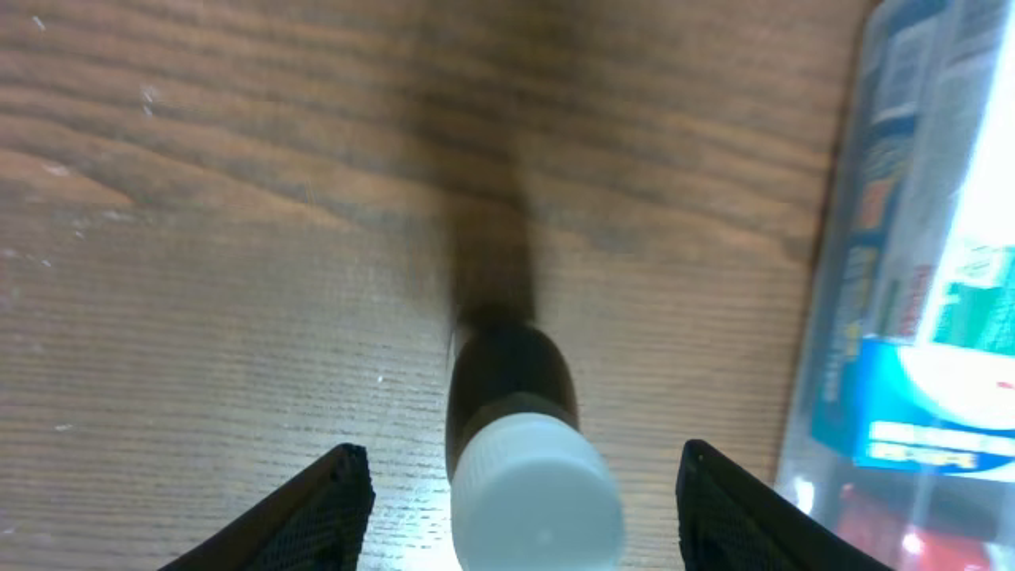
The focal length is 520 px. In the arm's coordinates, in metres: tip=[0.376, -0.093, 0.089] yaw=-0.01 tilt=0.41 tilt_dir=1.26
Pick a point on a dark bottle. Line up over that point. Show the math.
Dark bottle: pixel (536, 514)
Where the gripper would land: (506, 468)
Offset right in the picture ≈ 0.004 m
Offset up in the picture ≈ -0.002 m
Picture right, in the arm's axes = (cos(yaw), sin(yaw)) = (cos(-0.01), sin(-0.01)) = (1.000, -0.010)
Picture up, in the arm's axes = (-sin(yaw), cos(yaw)) = (0.010, 1.000)
Move = offset right × picture right + offset up × picture up = 0.004 × (1.000, -0.010) + (-0.002) × (0.010, 1.000) = (0.004, -0.002) m
New position = tip + move = (0.376, -0.093) + (0.004, -0.002) = (0.380, -0.095) m
Distance to move = √(0.004² + (-0.002)²) = 0.004 m
Lined up before the move (within 0.02 m)? 0.004 < 0.02, so yes
